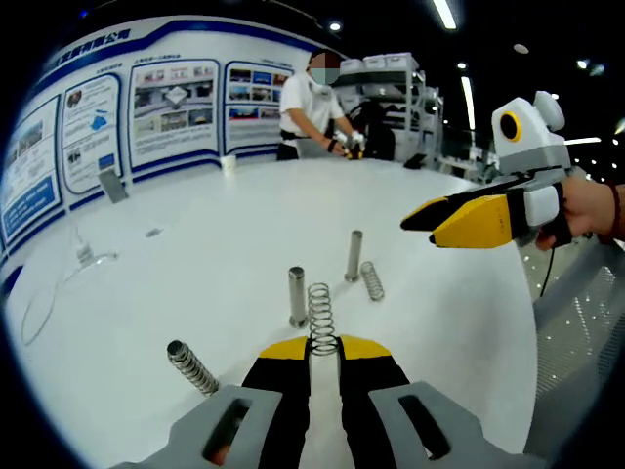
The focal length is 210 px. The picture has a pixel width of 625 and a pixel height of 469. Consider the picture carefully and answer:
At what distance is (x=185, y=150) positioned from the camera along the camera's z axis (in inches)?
62.61

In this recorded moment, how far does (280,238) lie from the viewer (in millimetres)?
313

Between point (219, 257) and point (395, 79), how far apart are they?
2.67 m

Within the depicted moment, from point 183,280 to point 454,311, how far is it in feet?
1.04

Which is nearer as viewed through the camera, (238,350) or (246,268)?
(238,350)

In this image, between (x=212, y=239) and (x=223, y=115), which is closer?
(x=212, y=239)

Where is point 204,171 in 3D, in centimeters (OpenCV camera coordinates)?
(-118.2, -71.1, 184.7)

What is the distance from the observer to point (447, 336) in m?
0.15

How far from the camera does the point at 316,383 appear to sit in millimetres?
123

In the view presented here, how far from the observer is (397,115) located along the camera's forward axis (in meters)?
1.76

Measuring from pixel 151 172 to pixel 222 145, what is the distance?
809 mm

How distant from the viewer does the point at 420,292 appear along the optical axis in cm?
20.9

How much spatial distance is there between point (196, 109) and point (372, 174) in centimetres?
184.6

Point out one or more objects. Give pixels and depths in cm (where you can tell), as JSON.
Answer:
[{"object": "thin coiled steel spring", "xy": [321, 313]}, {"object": "upright grey metal pin", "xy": [298, 296], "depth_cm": 15.4}]

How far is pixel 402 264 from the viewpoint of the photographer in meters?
0.26

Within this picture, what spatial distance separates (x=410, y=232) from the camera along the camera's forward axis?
13.75 inches

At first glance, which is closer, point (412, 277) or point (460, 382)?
point (460, 382)

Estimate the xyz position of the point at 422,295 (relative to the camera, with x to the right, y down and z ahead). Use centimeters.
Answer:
(11.7, 6.2, 20.4)
